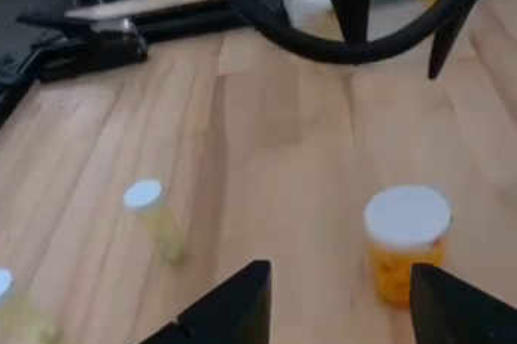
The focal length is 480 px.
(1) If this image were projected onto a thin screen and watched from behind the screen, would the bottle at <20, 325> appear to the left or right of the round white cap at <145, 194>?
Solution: right
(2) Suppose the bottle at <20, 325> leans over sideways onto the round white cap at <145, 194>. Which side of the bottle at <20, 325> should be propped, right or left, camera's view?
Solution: right
